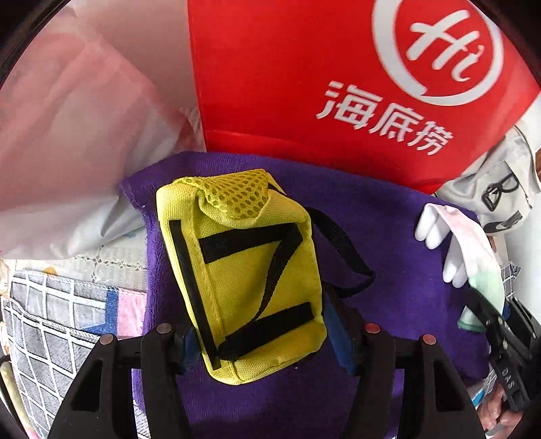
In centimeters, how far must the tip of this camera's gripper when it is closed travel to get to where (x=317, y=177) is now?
8.2

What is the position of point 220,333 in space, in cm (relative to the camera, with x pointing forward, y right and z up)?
(8.1, -2.0, -4.3)

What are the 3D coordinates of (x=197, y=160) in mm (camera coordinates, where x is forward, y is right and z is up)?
(122, -44, 48)

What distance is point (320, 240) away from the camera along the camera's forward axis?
0.149 m

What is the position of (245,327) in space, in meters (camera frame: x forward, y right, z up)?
(0.087, -0.010, -0.042)

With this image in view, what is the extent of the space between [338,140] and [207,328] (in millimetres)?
125

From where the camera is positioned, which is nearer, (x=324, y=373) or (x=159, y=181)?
(x=159, y=181)

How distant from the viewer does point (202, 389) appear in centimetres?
9.6

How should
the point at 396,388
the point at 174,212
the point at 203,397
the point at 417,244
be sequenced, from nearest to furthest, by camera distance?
the point at 174,212, the point at 203,397, the point at 396,388, the point at 417,244

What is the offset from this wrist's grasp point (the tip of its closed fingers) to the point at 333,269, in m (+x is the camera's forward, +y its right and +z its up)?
(0.014, 0.049, 0.009)

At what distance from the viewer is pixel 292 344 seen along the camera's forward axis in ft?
0.302

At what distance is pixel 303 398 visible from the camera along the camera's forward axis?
0.112m

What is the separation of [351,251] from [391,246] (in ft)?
0.261

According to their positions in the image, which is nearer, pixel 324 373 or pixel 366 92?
pixel 366 92

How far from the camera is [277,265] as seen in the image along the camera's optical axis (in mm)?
95

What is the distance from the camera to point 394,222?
16.3 centimetres

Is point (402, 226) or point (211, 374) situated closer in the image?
point (211, 374)

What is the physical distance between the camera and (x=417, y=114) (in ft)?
0.264

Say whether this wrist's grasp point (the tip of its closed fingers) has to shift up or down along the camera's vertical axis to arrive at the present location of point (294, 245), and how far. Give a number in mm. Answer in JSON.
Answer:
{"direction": "up", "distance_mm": 30}

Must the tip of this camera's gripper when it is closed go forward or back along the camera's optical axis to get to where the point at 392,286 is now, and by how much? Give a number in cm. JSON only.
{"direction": "forward", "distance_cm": 2.0}

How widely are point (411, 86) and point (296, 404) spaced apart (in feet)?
0.676

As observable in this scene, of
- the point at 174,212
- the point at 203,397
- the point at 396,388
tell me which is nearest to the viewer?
the point at 174,212

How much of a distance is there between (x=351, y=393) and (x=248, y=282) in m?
0.131

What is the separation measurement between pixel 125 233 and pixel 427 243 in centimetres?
27.8

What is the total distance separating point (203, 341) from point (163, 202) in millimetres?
59

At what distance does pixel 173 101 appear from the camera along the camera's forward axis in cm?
11.1

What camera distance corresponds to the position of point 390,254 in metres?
0.159
